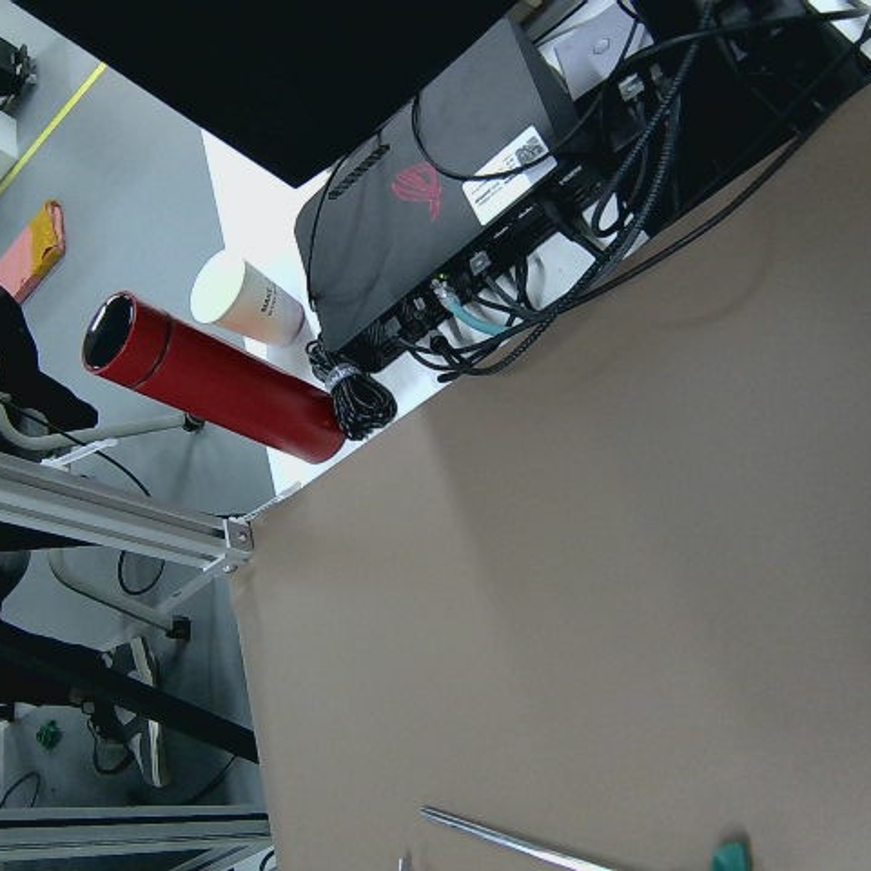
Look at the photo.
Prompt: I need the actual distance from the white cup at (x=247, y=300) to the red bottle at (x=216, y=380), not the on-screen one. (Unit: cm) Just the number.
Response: 15.4

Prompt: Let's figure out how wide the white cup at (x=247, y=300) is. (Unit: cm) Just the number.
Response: 6.1

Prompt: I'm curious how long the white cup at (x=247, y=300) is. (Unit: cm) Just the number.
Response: 10.7

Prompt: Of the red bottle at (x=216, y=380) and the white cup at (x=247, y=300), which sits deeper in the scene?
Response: white cup

